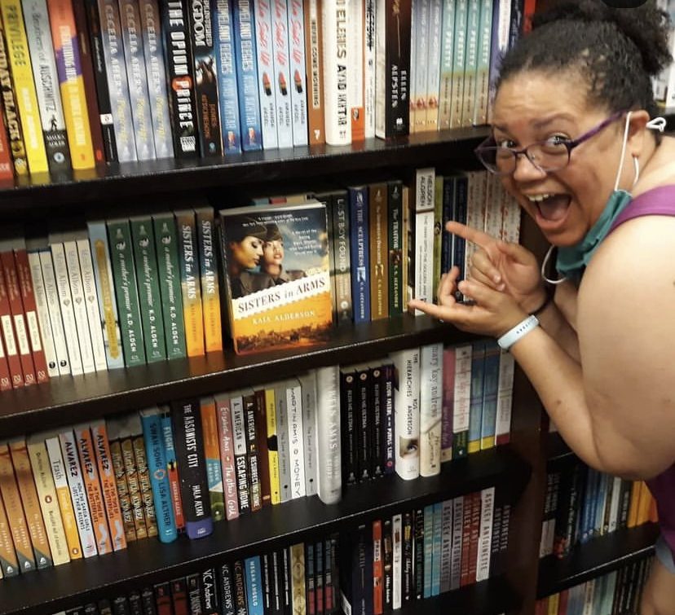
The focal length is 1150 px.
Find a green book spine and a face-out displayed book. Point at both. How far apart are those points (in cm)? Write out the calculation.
Green book spine: at (125, 291), depth: about 150.5 cm
Face-out displayed book: at (277, 275), depth: about 153.4 cm
Offset across the image: about 19.9 cm
Depth offset = 153.4 - 150.5 = 2.9 cm
Distance = sqrt(offset across the image^2 + depth offset^2) = sqrt(19.9^2 + 2.9^2) = 20.1 cm
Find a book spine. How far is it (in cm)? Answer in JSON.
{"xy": [106, 294], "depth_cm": 150.1}
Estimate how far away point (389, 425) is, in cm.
172.8
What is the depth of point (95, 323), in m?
1.508
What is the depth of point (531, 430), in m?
1.754
